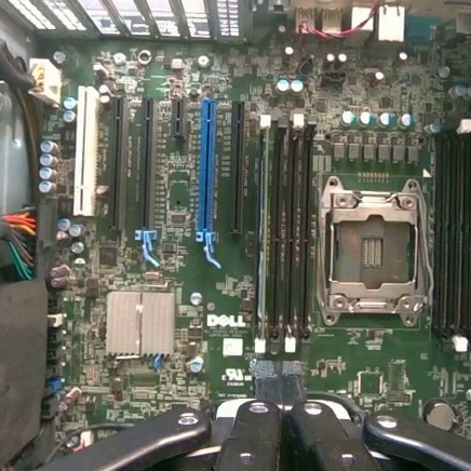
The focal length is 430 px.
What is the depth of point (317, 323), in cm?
29.9
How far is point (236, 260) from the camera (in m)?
0.299
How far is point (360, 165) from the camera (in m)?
0.302
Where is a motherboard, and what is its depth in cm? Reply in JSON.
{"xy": [245, 192], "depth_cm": 30.0}
